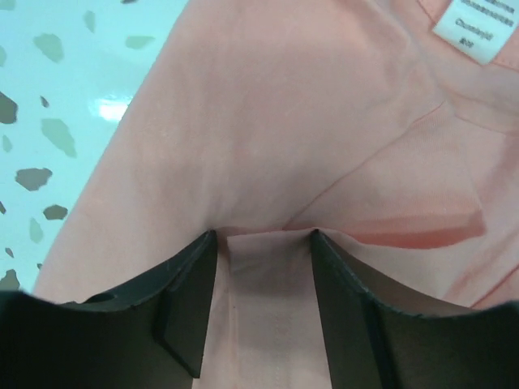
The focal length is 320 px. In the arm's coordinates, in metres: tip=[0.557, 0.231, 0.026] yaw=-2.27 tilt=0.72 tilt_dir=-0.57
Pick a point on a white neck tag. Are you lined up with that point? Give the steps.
White neck tag: pixel (478, 32)
Going straight down, the gripper lands at: (262, 237)
Error right in the image ≈ 0.085 m
Error up in the image ≈ 0.087 m
Image right, in the arm's axes = (cos(yaw), sin(yaw)) = (cos(-2.27), sin(-2.27)) = (-0.644, -0.765)
Image up, in the arm's axes = (-sin(yaw), cos(yaw)) = (0.765, -0.644)
Move = error right * image right + error up * image up = 0.085 * (-0.644, -0.765) + 0.087 * (0.765, -0.644) = (0.012, -0.121) m
Target = tip + move = (0.557, 0.231) + (0.012, -0.121) = (0.569, 0.110) m
Length of the move = sqrt(0.012^2 + (-0.121)^2) = 0.122 m
Lined up (within 0.02 m)? 0.122 >= 0.02, so no
